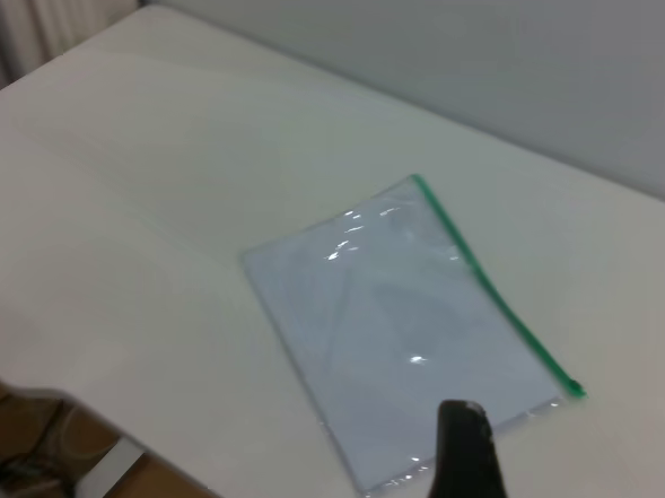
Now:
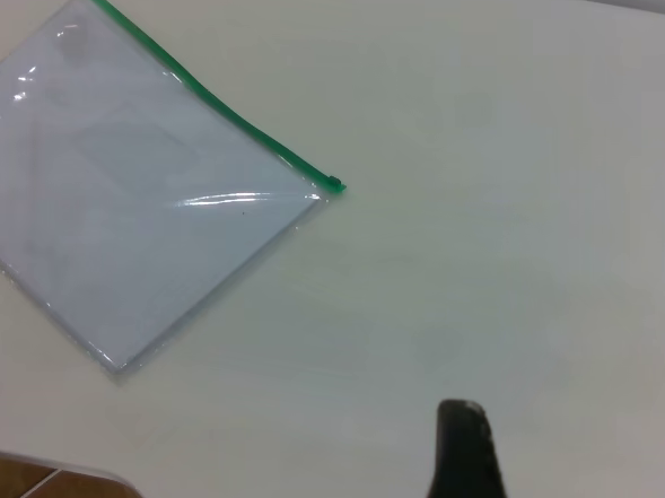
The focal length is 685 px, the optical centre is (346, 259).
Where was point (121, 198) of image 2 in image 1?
[399, 349]
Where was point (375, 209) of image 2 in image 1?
[610, 426]
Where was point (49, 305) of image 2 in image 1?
[327, 419]
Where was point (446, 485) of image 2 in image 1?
on the gripper
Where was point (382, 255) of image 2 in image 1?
[607, 472]
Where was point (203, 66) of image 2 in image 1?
[489, 257]
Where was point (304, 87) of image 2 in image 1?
[570, 297]
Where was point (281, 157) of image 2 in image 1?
[536, 353]
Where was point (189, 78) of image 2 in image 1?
[475, 265]
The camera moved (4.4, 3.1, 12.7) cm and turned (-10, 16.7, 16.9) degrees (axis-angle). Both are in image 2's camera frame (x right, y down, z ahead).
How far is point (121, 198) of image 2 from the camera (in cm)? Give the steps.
Match in image 1: (399, 349)
Lens distortion: small
Corrected for the turn = (399, 349) rotated by (10, -16.7, -16.9) degrees = (206, 241)
Shift in x = 206 - 121 = 85 px
Pixels from centre = 206 - 346 = -140 px
Depth = (focal length * move right - pixels from centre * move ahead) / shift = (685 * 4.4 - (-140) * 12.7) / 85 = (3014 - (-1778)) / 85 = 4792 / 85 = 56.4 cm
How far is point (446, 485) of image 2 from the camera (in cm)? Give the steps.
Match in image 1: it moves with the camera, so can't triangulate
Estimated depth ≈ 9.6 cm
